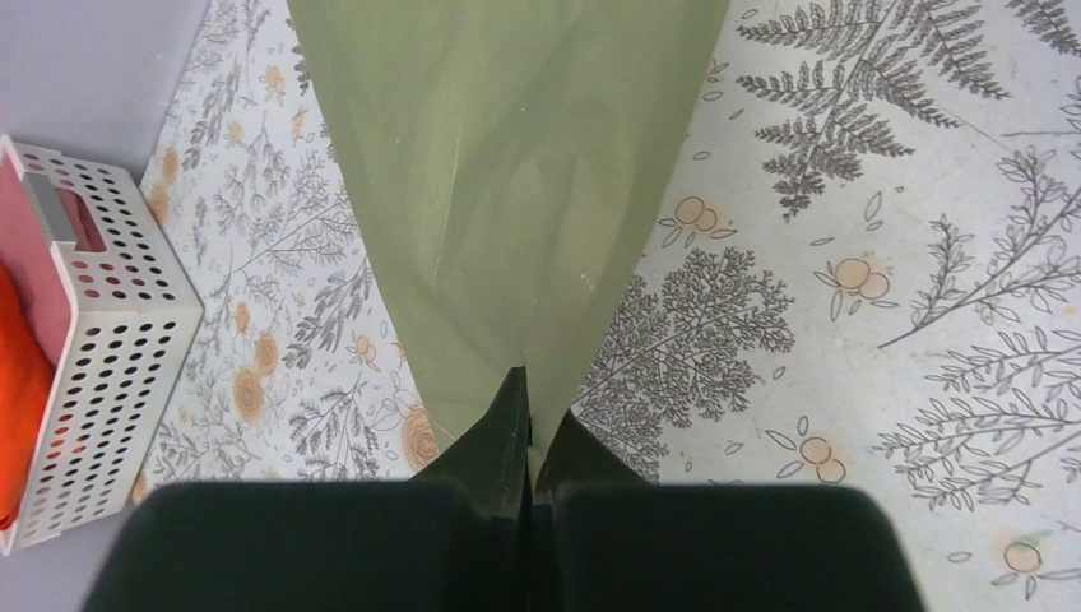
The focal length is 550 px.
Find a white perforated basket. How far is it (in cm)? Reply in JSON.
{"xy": [137, 309], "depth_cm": 38.0}
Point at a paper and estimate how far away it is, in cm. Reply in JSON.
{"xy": [507, 107], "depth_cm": 21.4}
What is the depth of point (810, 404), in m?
0.19
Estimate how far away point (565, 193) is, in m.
0.21
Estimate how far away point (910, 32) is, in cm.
16.7
